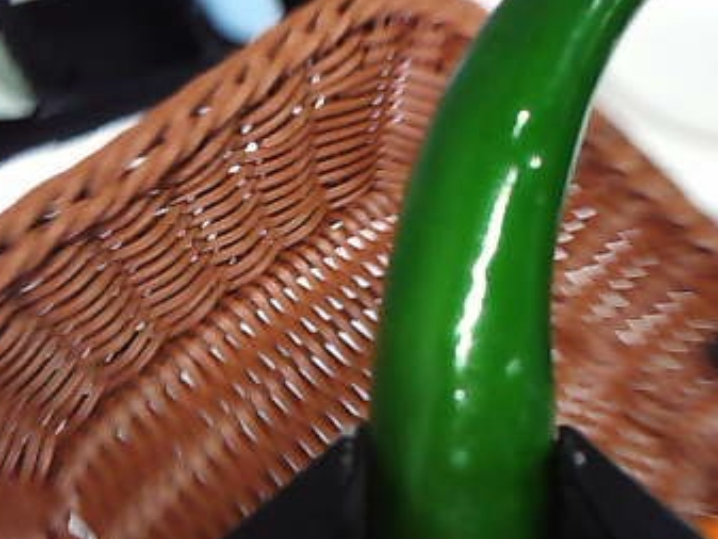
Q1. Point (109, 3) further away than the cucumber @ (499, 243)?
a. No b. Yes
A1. b

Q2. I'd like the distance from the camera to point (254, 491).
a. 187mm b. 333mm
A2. b

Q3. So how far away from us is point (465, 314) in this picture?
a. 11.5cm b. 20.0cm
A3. a

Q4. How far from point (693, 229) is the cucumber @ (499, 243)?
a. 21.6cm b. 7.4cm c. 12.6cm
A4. a

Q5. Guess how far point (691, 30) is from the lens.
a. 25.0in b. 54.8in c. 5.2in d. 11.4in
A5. a

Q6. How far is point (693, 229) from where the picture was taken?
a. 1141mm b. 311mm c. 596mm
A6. b

